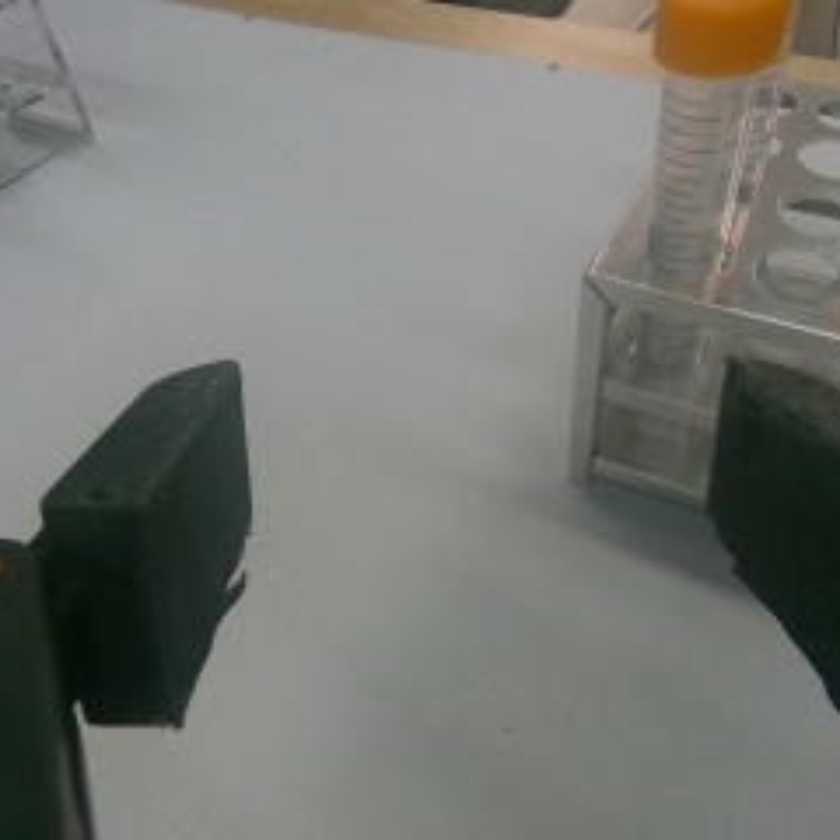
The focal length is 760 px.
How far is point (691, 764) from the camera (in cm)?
16.4
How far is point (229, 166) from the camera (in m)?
0.345
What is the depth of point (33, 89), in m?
0.344
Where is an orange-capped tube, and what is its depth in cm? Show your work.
Location: (719, 36)
Endpoints: (656, 38), (782, 38)
Span in the image = 782 − 656 = 126 px
Real span ≈ 2.0 cm
Depth = focal length × real span / span in the image = 760 × 2.0 / 126 = 12.1 cm
